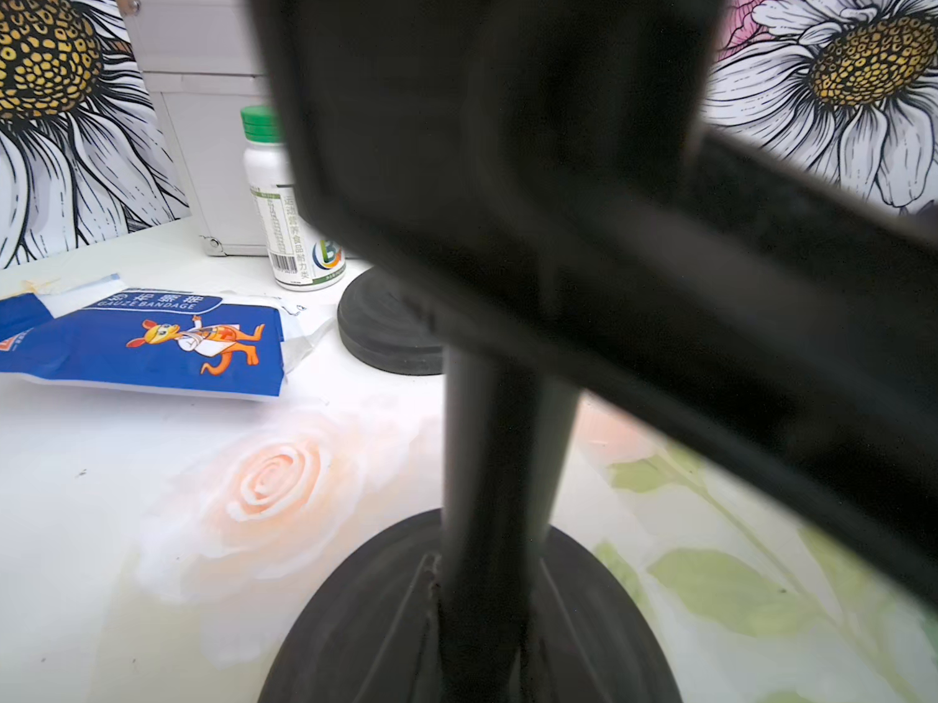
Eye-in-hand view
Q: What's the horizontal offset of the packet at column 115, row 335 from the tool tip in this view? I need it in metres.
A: Left: 0.174 metres.
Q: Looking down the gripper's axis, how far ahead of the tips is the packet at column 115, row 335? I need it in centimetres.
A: Roughly 11.3 centimetres.
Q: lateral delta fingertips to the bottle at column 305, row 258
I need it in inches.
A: Left: 4.8 inches.
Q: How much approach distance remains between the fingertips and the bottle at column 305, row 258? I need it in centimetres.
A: Roughly 21.7 centimetres.
